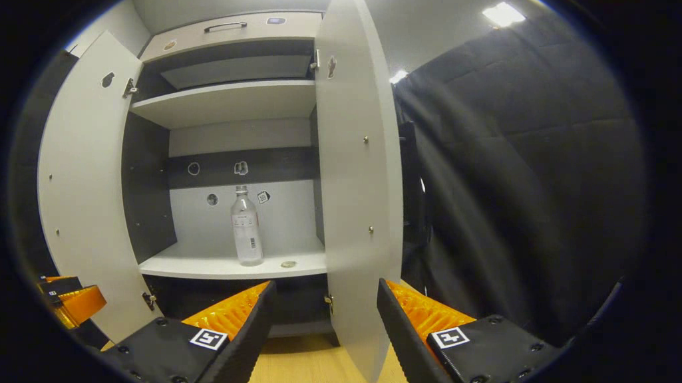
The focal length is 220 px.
> Who's farther from the camera here, the surface at x=285, y=143 or the surface at x=376, y=58?
The surface at x=285, y=143
> distance camera the surface at x=243, y=329
7.5 cm
> What's the z-distance of the surface at x=185, y=233 from the camera?
62.6 cm
> Quick one: depth of the surface at x=261, y=203?
71.2 cm
> How far back from the lens is the surface at x=223, y=136?
65.6 cm
